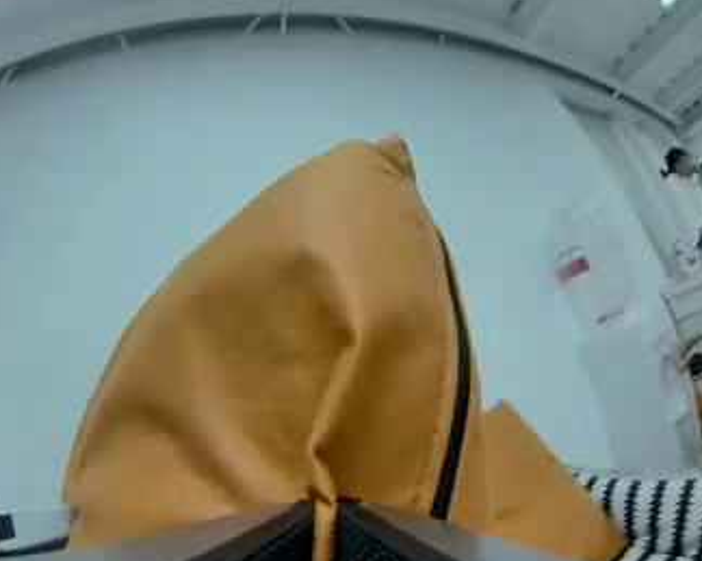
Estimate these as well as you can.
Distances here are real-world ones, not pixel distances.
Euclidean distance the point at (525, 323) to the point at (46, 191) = 174.5 centimetres
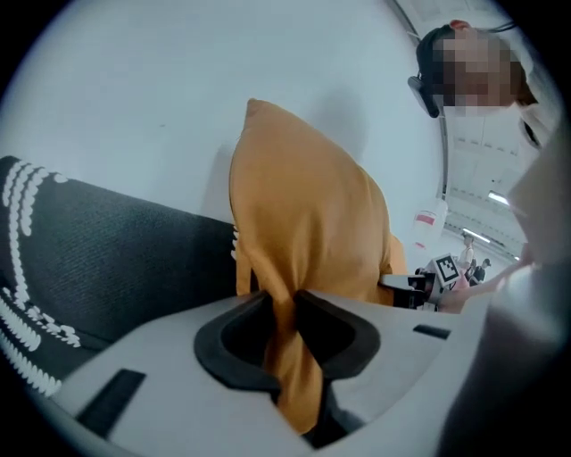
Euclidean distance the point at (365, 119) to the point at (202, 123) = 44.0 centimetres
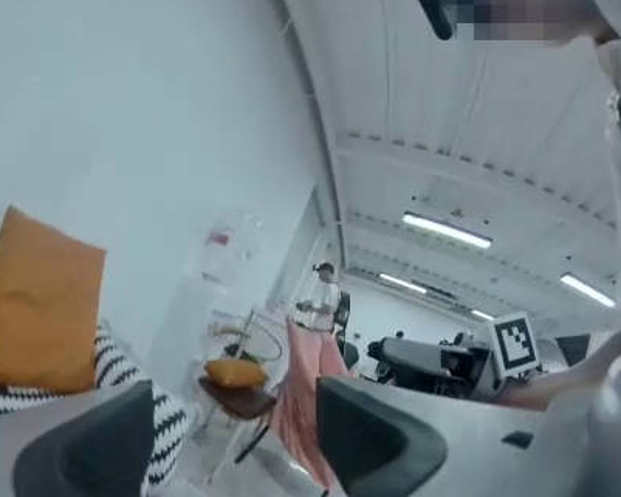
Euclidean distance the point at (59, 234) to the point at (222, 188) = 96.1 centimetres
